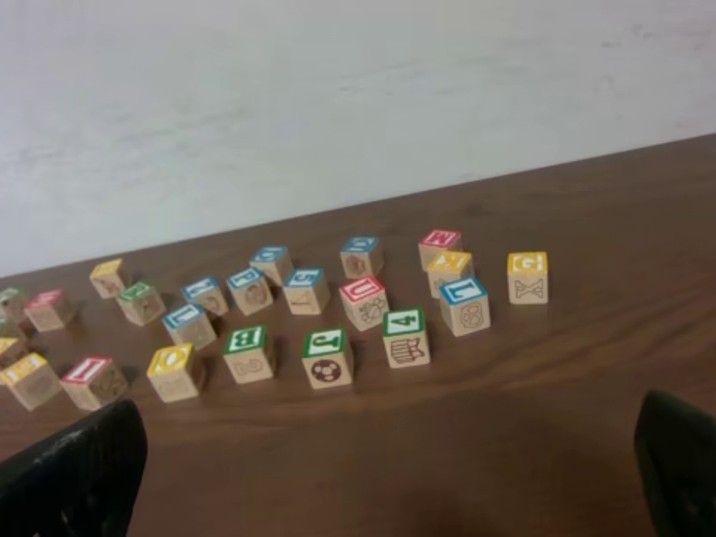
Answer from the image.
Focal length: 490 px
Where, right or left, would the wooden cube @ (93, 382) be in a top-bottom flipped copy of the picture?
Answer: left
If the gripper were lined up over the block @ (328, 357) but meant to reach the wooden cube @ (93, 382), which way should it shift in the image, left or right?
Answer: left
